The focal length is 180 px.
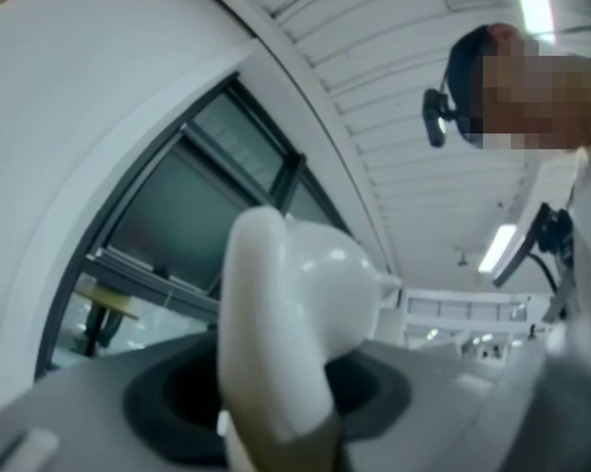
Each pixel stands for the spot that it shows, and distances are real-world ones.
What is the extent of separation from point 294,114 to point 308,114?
12.4 cm

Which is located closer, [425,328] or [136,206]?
[136,206]

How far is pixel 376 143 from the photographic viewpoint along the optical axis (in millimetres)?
1598

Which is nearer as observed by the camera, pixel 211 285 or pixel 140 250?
pixel 140 250

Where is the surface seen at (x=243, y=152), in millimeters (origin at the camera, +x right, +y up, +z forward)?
(-407, 684, 1366)

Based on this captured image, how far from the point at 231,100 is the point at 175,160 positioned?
2.530 feet

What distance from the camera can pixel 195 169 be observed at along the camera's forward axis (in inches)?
39.43

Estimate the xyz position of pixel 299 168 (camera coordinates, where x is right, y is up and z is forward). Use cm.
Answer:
(4.2, 61.3, 160.6)

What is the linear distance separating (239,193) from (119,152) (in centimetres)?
85.5

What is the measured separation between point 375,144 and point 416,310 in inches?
165.39

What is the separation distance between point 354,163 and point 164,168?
5.347ft

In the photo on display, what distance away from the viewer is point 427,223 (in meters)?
2.079

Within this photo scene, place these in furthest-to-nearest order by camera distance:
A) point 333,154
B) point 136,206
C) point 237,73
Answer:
point 333,154 > point 237,73 > point 136,206

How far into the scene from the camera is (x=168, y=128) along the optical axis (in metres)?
0.712

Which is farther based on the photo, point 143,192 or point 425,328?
point 425,328

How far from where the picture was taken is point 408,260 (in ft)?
9.020

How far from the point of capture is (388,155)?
5.411 ft

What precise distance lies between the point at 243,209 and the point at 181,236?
478 mm

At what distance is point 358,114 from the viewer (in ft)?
4.704

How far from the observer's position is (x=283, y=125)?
4.877ft

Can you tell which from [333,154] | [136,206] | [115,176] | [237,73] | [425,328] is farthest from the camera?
[425,328]

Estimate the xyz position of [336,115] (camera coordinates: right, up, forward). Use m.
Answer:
(0.395, 1.072, 1.487)

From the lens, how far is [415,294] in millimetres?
4199
